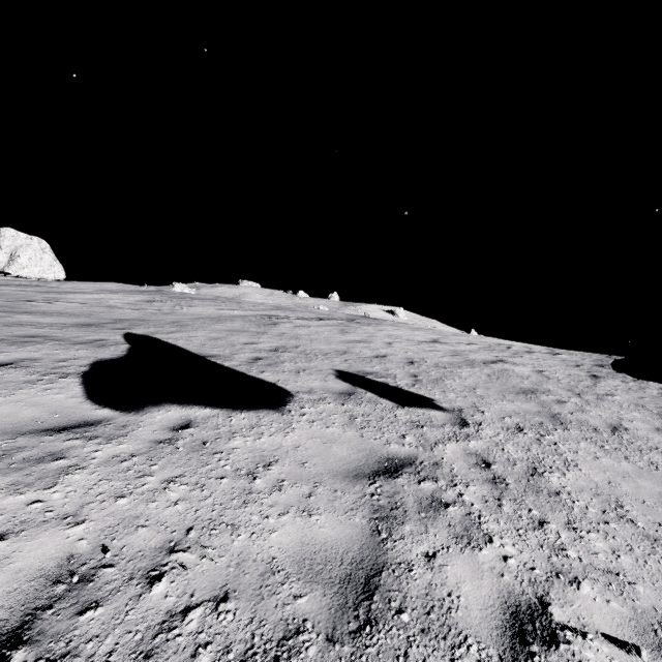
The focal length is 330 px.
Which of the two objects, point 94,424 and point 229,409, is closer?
point 94,424

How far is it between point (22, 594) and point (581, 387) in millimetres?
11406

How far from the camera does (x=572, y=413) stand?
6.97m

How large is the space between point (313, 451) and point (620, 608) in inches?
120

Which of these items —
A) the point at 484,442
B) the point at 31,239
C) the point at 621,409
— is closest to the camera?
the point at 484,442

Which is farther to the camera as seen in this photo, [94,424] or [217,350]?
[217,350]

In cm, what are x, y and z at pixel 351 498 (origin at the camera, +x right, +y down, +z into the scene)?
(21, 174, 345)

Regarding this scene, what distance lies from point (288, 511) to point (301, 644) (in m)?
1.16

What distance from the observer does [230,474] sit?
11.8 feet

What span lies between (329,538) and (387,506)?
2.56ft

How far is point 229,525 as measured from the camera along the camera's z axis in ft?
9.45

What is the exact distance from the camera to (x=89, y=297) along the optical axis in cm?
1659

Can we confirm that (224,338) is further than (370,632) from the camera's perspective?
Yes

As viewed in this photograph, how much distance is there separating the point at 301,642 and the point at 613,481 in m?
4.59

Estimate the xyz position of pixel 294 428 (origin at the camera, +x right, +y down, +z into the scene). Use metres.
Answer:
(-0.54, 1.43, 4.84)

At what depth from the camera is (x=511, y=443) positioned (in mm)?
5223

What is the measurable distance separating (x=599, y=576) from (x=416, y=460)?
1.97 m

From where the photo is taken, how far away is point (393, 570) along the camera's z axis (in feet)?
8.63

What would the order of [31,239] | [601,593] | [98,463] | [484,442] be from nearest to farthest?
[601,593] < [98,463] < [484,442] < [31,239]

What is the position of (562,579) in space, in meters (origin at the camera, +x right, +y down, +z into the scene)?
(1.91, 2.05, 2.73)

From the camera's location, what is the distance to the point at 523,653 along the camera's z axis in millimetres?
2125

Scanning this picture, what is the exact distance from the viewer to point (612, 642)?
2.26 metres

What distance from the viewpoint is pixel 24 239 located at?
4225 cm
